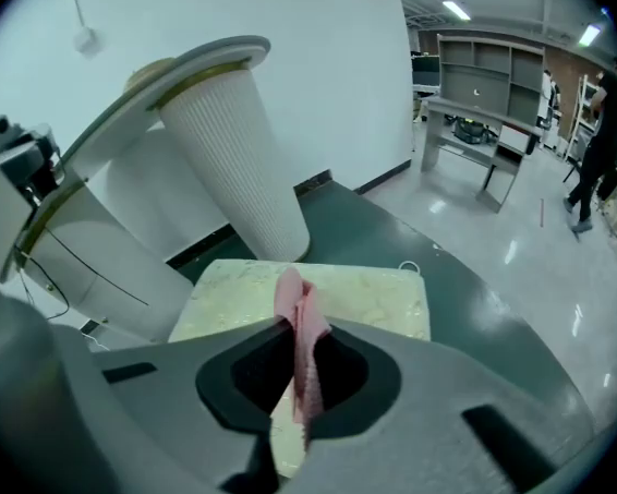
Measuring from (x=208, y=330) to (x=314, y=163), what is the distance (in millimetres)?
1047

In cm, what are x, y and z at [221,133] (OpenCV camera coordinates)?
(-20.3, -26.5, 30.4)

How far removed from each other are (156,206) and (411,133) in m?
2.11

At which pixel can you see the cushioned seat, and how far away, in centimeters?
(354, 293), 18.0 centimeters

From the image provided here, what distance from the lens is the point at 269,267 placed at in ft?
0.78

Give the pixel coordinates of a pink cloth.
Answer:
(301, 335)

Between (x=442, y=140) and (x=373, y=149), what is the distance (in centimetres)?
85.3

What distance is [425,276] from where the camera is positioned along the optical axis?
56.3 centimetres

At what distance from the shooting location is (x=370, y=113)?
920mm

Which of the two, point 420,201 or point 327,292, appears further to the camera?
point 420,201

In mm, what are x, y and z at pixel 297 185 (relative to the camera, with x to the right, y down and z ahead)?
(-74, -401, 1026)

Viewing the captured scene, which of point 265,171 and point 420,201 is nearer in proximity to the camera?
point 265,171

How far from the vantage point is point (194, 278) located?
85.2cm

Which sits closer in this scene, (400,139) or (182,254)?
(182,254)

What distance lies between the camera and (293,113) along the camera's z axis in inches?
28.38

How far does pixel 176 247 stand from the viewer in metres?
0.84

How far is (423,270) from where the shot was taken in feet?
1.90

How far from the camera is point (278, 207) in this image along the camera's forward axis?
0.53 meters

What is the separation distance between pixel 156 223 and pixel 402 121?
1.98 m
